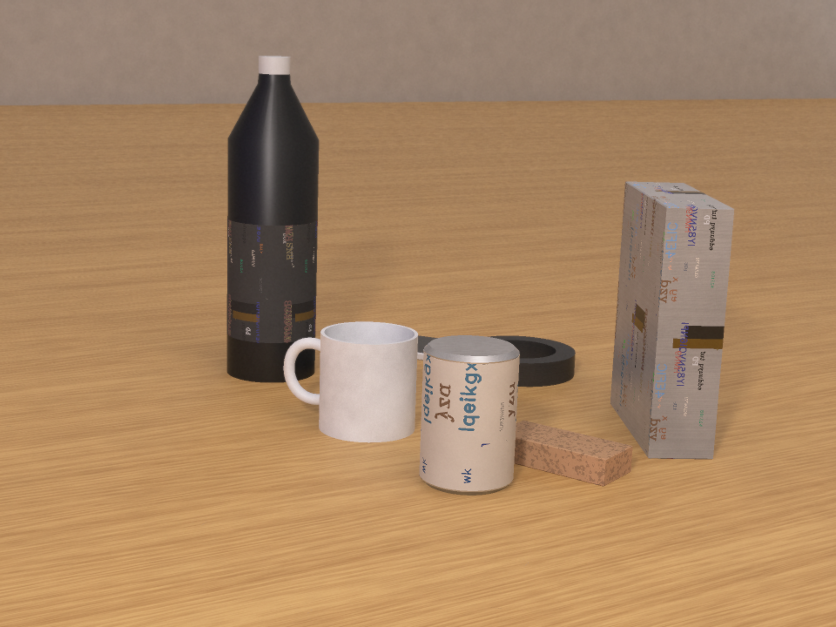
<question>Say whether the can at x=468, y=414 is located less than 60 cm from the camera that shot this.
(A) Yes
(B) No</question>
<answer>(B)</answer>
<question>the spot at pixel x=414, y=347 vs the spot at pixel x=426, y=339, which is further away
(A) the spot at pixel x=414, y=347
(B) the spot at pixel x=426, y=339</question>
<answer>(B)</answer>
<question>Tell me which of the box at x=670, y=318 and the spot at pixel x=440, y=42 sits nearer to the lens.
(A) the spot at pixel x=440, y=42
(B) the box at x=670, y=318</question>
<answer>(B)</answer>
<question>Let me know the depth of the mug at x=361, y=380.
(A) 200.2 cm
(B) 116.6 cm</question>
<answer>(B)</answer>
